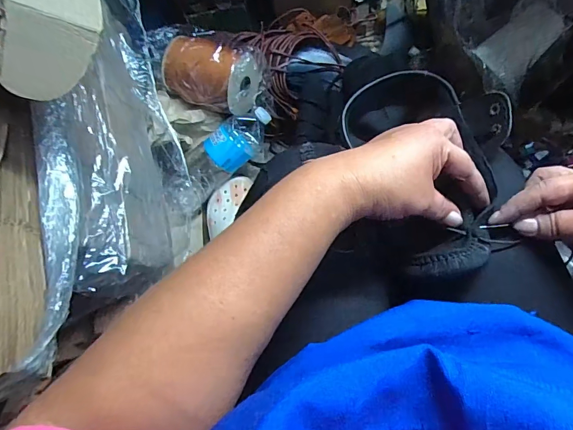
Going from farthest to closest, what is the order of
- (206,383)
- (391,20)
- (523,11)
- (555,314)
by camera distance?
(391,20) > (523,11) > (555,314) > (206,383)

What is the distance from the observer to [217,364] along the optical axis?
7.86 inches

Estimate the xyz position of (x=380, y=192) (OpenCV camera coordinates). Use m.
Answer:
(0.061, -0.015, 0.242)

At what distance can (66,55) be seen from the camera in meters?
0.32

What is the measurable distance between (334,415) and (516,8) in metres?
0.50

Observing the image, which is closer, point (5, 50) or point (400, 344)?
point (400, 344)

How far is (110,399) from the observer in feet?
0.59

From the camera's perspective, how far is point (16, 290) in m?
0.33

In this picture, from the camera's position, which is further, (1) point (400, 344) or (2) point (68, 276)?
(2) point (68, 276)

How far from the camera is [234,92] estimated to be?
2.164ft

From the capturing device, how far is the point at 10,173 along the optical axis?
1.150ft

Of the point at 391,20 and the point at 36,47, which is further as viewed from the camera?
the point at 391,20

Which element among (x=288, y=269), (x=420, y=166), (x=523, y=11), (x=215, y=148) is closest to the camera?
(x=288, y=269)

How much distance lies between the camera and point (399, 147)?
9.89 inches

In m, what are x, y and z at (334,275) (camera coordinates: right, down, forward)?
(0.040, 0.049, 0.309)

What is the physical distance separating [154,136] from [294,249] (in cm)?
49.7

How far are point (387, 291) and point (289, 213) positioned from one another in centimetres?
14.2

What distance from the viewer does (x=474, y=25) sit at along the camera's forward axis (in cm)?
45.9

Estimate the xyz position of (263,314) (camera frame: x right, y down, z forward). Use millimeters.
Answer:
(-13, 56, 216)

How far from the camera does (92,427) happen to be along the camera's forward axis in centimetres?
17.8

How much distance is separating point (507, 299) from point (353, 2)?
0.74 m

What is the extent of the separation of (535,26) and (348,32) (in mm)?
425

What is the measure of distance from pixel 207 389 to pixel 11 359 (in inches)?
8.20
